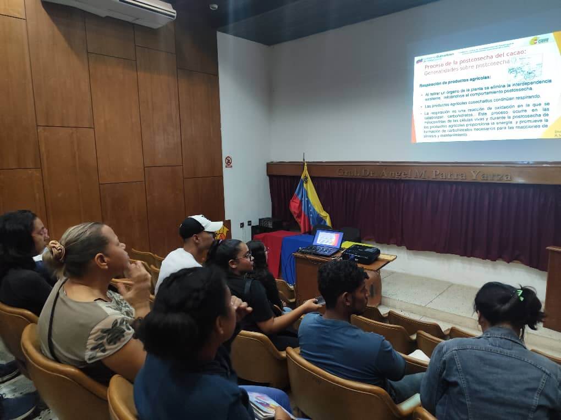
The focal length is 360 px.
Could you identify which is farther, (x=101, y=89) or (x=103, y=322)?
(x=101, y=89)

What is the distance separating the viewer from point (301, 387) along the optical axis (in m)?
1.46

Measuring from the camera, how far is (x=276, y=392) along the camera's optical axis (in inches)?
57.1

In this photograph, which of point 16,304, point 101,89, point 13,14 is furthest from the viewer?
point 101,89

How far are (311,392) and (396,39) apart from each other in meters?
4.70

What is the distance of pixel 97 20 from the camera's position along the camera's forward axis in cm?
408

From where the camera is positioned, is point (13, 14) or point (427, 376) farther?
point (13, 14)

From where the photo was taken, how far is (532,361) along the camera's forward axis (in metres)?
1.11

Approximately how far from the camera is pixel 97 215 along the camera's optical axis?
425cm

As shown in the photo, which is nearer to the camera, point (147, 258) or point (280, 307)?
point (280, 307)

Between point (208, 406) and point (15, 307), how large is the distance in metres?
1.55

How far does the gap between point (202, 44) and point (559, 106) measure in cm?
443

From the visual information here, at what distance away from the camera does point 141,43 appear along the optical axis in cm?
450

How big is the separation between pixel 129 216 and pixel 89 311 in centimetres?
363

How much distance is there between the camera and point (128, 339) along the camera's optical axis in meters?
1.16

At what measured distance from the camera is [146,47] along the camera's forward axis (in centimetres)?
455

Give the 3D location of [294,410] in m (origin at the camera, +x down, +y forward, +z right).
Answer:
(1.04, 1.84, 0.07)

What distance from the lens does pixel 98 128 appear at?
4.19m

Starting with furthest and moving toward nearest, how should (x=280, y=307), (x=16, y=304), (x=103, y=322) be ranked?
(x=280, y=307), (x=16, y=304), (x=103, y=322)

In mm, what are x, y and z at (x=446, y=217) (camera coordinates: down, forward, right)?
(89, 4422, 2067)

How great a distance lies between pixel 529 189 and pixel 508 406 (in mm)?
3503

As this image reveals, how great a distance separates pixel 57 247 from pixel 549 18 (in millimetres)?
4752

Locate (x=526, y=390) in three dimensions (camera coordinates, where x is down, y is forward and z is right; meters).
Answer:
(0.55, 1.08, 0.75)
